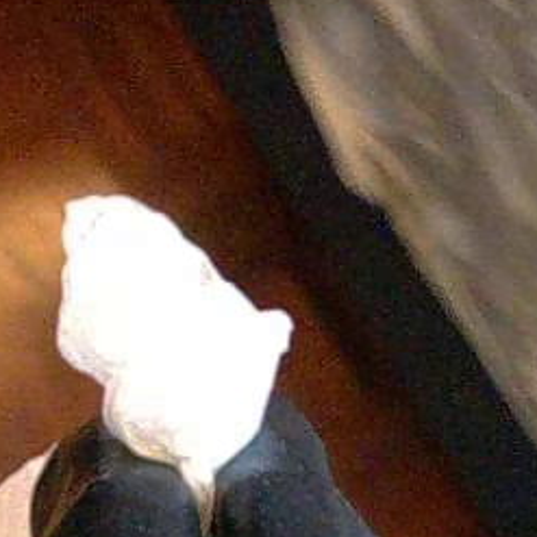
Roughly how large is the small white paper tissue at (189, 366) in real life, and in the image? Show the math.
Actual size ≈ 2.5 cm
Opposite edges: (66, 266), (260, 424)
Size in the image = √((260 - 66)² + (424 - 266)²) = 250 px
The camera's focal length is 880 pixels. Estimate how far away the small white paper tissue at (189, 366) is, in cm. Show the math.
Distance = focal length · actual size / size in the image = 880 · 2.5 / 250 = 8.8 cm
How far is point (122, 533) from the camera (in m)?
0.067
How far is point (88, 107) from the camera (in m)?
0.666
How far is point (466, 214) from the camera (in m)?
0.399
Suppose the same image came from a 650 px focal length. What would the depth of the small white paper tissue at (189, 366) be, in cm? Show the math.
Distance = focal length · actual size / size in the image = 650 · 2.5 / 250 = 6.5 cm
